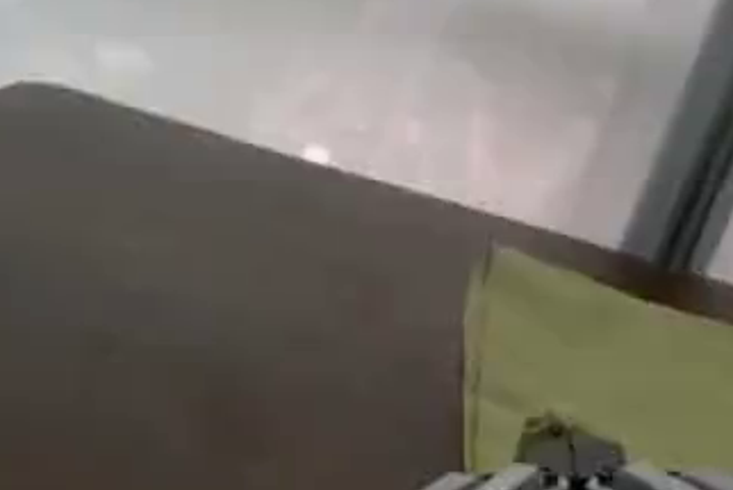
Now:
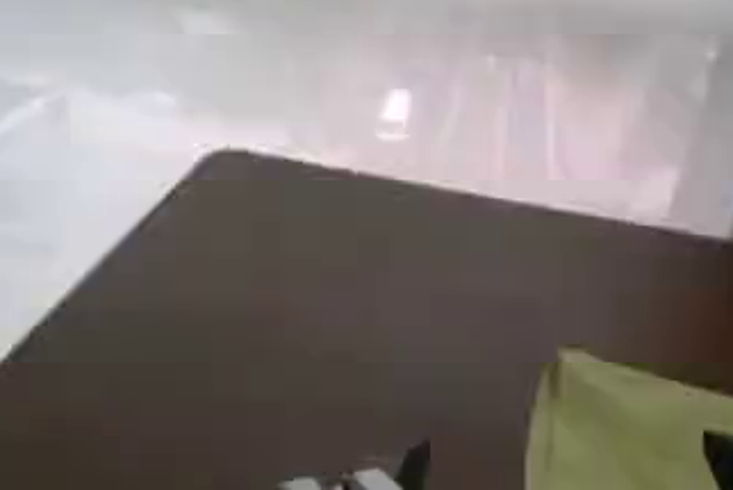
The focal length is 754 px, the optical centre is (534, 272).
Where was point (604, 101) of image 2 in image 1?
[491, 102]
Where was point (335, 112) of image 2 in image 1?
[198, 81]
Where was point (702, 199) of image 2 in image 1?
[592, 212]
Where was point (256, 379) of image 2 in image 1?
[2, 298]
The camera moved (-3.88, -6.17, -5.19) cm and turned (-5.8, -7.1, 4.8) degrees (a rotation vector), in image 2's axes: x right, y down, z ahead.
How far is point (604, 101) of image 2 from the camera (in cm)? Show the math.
Same point in image 1: (491, 102)
Lens distortion: small
Without the rotation = (491, 102) rotated by (5.8, 7.1, -4.8) degrees = (567, 20)
Shift in y = 20 − 101 = -81 px
Pixels from centre = 20 − 272 = -252 px
Depth = (focal length × move down − pixels from centre × move ahead) ÷ shift = (754 × (-6.17) − (-252) × (-5.19)) ÷ (-81) = (-4652.18 − 1307.88) ÷ (-81) = -5960.06 ÷ (-81) = 73.6 cm
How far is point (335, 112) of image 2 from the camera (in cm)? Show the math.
Same point in image 1: (198, 81)
Lens distortion: small
Without the rotation = (198, 81) rotated by (5.8, 7.1, -4.8) degrees = (279, 33)
Shift in y = 33 − 112 = -79 px
Pixels from centre = 33 − 272 = -239 px
Depth = (focal length × move down − pixels from centre × move ahead) ÷ shift = (754 × (-6.17) − (-239) × (-5.19)) ÷ (-79) = (-4652.18 − 1240.41) ÷ (-79) = -5892.59 ÷ (-79) = 74.6 cm
